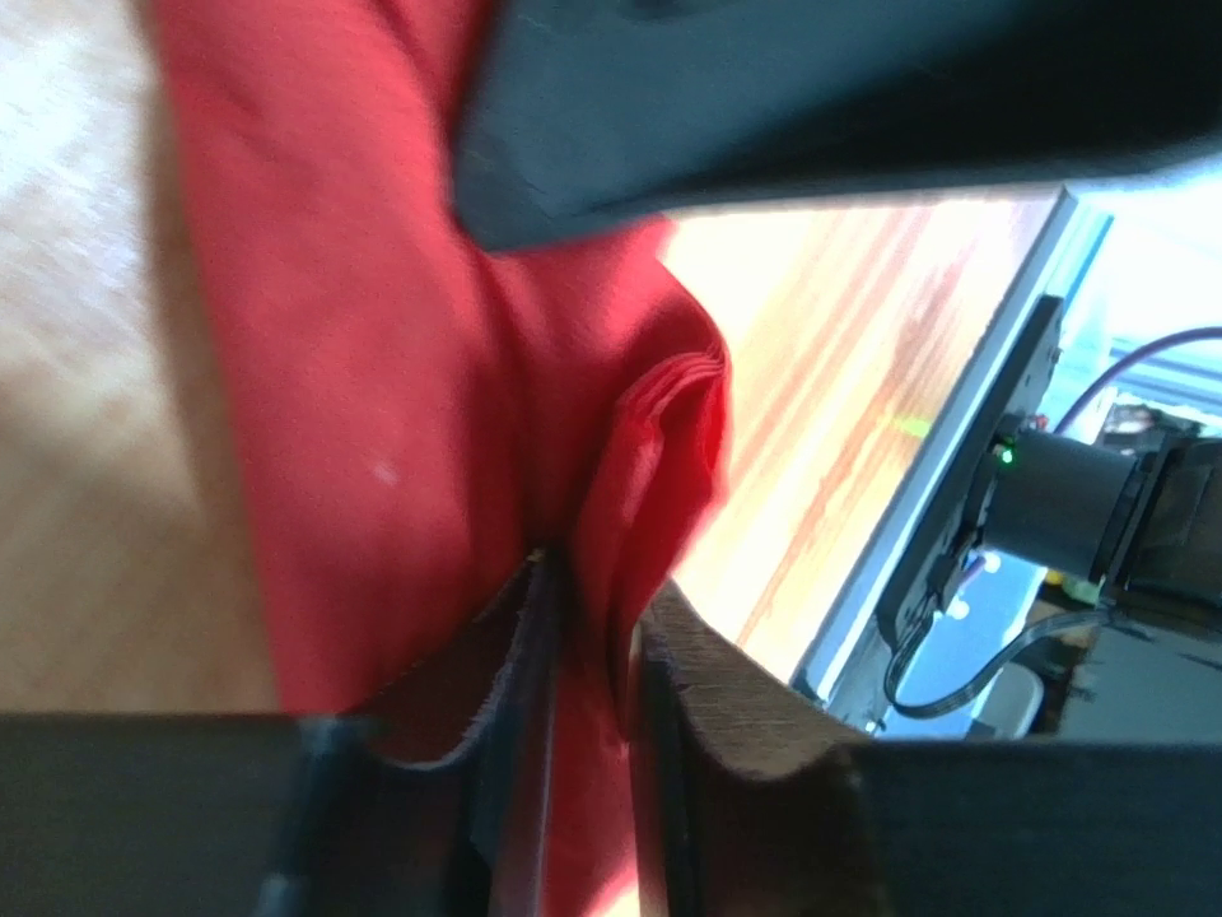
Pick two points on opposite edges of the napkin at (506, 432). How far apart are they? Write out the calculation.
Physical span ≈ 6.7 cm
Endpoints: (243, 483), (731, 390)
Span in the image = √((731 - 243)² + (483 - 390)²) = 497 px
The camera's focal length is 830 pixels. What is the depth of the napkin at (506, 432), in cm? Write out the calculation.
Distance from the camera = focal length · physical span / span in the image = 830 · 6.7 / 497 = 11.2 cm
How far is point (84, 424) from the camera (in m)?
0.083
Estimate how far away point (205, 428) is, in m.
0.093
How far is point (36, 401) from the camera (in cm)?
7.9
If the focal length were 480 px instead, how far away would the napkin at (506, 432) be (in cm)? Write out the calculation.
Distance from the camera = focal length · physical span / span in the image = 480 · 6.7 / 497 = 6.5 cm
